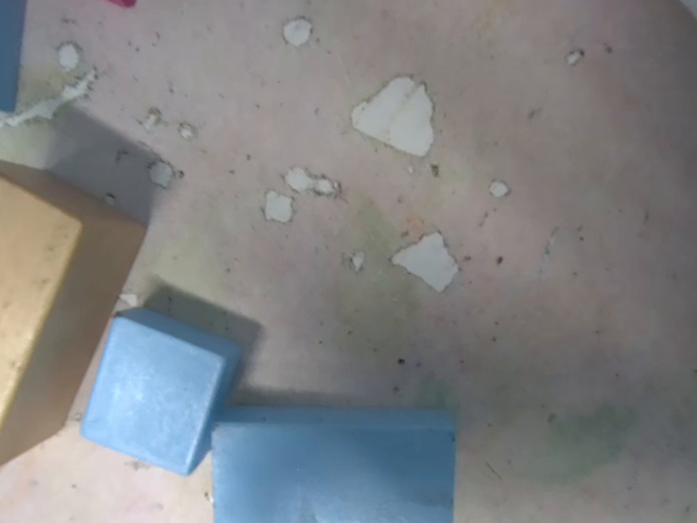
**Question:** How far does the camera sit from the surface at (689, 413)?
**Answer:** 5.2in

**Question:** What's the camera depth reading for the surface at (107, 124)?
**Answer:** 5.4in

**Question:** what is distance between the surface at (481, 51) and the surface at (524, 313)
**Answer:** 2.5in

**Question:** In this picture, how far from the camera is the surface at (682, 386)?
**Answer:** 5.2in

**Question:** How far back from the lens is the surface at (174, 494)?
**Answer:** 5.4in

